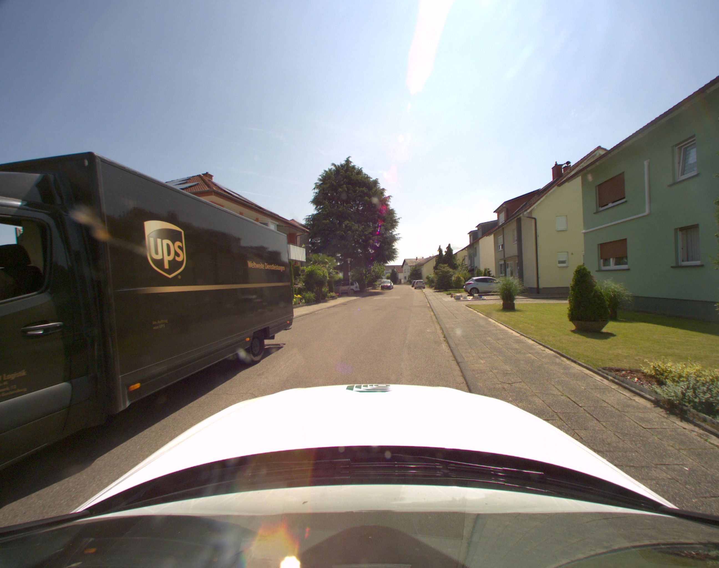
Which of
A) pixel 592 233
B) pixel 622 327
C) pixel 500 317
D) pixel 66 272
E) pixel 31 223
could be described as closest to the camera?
pixel 31 223

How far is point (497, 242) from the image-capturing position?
1170 inches

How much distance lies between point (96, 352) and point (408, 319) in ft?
30.9

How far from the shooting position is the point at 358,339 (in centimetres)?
721

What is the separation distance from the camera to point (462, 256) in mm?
53530

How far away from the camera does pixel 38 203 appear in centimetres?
230

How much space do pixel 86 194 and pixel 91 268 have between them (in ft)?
2.60

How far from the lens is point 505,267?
2640cm

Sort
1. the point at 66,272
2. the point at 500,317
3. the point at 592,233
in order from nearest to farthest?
the point at 66,272
the point at 500,317
the point at 592,233

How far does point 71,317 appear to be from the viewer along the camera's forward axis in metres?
2.30

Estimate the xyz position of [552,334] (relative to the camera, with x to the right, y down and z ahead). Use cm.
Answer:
(456, 124, 654)

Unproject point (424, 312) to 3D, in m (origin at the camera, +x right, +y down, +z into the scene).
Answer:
(2.83, 1.41, 12.73)

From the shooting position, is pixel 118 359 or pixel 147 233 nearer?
pixel 118 359

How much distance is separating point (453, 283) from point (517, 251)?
268 inches

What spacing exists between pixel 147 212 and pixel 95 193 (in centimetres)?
43

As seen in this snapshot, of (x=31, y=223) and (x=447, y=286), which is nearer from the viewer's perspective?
(x=31, y=223)

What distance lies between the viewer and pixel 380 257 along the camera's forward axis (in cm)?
3401

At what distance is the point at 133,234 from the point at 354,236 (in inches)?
1175

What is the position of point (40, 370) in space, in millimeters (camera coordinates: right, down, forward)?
(-2482, 666, 2064)

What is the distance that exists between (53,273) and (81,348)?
659 mm

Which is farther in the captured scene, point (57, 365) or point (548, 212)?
point (548, 212)

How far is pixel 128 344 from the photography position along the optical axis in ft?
8.70

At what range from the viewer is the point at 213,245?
4142mm
